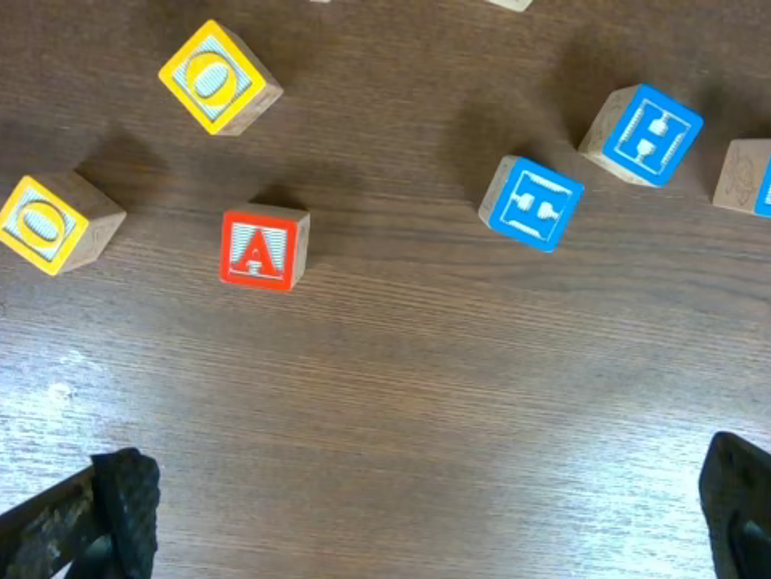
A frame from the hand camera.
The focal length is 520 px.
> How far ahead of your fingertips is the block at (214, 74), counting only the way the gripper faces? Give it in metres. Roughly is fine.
Approximately 0.14 metres.
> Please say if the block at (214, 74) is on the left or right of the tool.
left
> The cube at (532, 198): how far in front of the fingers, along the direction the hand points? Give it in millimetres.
I'd say 132 millimetres.
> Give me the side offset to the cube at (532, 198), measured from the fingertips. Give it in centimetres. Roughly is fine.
That's 5 centimetres to the right.
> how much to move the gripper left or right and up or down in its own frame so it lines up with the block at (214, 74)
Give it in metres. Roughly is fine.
Move 0.07 metres to the left and 0.06 metres up.
